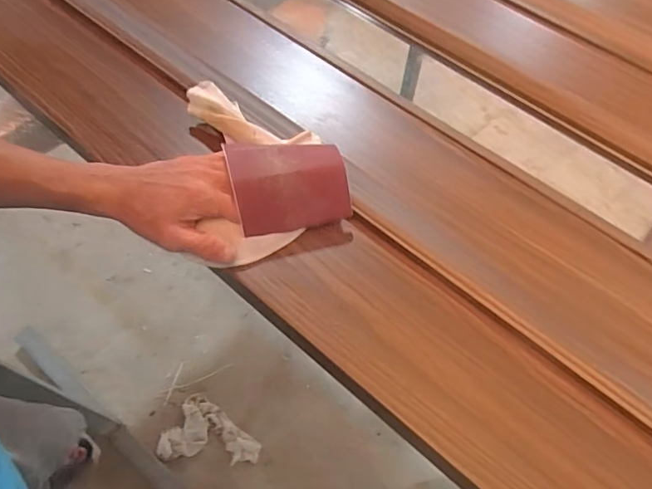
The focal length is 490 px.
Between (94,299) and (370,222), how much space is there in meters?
1.376

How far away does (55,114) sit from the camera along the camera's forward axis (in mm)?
521

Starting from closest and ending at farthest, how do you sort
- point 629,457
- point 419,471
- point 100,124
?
point 629,457
point 100,124
point 419,471

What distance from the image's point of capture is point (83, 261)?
1.592 m

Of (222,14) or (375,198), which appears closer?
(375,198)

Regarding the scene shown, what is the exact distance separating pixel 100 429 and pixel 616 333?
1.252 meters

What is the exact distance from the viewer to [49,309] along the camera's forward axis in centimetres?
157.4

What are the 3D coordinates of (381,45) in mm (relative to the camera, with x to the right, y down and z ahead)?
(102, -359, 900)

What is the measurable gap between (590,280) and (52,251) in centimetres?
162.8

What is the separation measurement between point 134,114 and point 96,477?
3.693 feet

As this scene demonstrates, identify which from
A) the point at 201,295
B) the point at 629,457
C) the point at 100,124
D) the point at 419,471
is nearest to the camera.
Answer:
the point at 629,457

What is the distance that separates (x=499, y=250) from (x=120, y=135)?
1.300 ft

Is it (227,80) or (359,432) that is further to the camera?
(359,432)

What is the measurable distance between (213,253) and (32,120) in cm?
35.2

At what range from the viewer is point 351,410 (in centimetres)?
131.8

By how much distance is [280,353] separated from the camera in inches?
54.93

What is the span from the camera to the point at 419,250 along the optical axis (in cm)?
43.8

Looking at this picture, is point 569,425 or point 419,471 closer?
point 569,425

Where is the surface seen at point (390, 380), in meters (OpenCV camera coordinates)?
(0.051, 0.107, 0.376)

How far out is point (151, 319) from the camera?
1.513 m

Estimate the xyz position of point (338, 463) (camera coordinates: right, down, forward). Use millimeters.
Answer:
(34, 590, 1283)

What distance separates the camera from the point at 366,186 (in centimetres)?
47.8

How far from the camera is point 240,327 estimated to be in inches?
57.32
